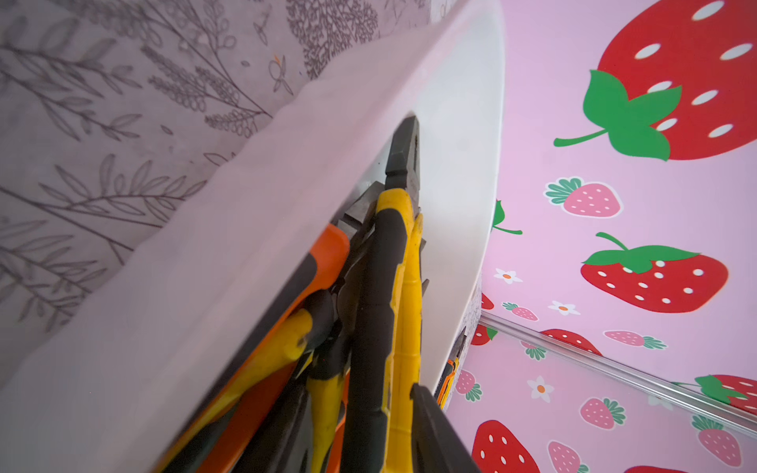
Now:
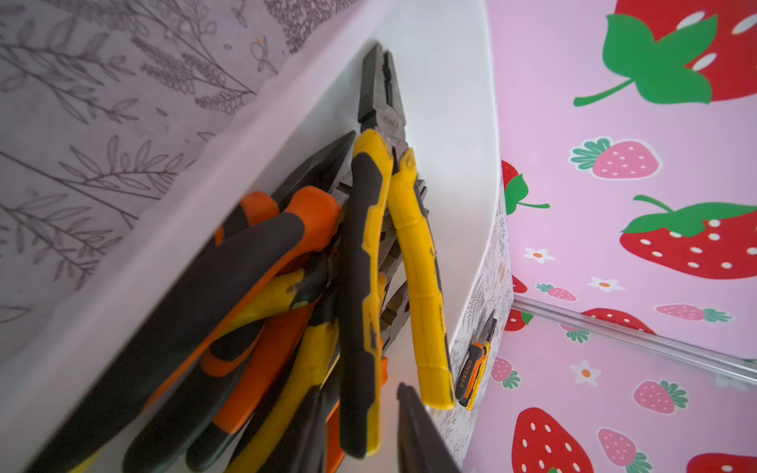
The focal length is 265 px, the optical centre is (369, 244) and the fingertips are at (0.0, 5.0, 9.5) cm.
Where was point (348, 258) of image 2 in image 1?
[371, 314]
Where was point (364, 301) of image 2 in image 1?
[386, 360]
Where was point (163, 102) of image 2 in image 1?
[170, 119]
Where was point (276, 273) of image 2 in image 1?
[286, 318]
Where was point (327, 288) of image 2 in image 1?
[332, 333]
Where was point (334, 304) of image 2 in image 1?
[343, 352]
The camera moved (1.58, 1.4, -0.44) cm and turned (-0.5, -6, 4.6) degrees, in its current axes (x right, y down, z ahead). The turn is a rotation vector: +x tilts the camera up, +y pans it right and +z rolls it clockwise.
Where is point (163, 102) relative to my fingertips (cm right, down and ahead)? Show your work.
In image 1: (170, 119)
Lens distortion: small
Without the rotation = (170, 119) rotated by (0.5, 6, -4.6) degrees = (201, 139)
Shift in x = 201 - 163 = 38 px
Pixels from centre = 201 - 369 = -168 px
Depth = (focal length · move right - pixels from centre · move ahead) / shift = (265 · 1.58 - (-168) · (-0.44)) / 38 = (418.7 - 73.92) / 38 = 344.78 / 38 = 9.1 cm
Right of the camera ≈ -7.0 cm
Down from the camera ≈ -4.6 cm
Offset = (right, down, depth) - fingertips = (-7.0, -4.6, 9.1) - (0.0, 5.0, 9.5) = (-7.0, -9.6, -0.4) cm
Between the fingers? no
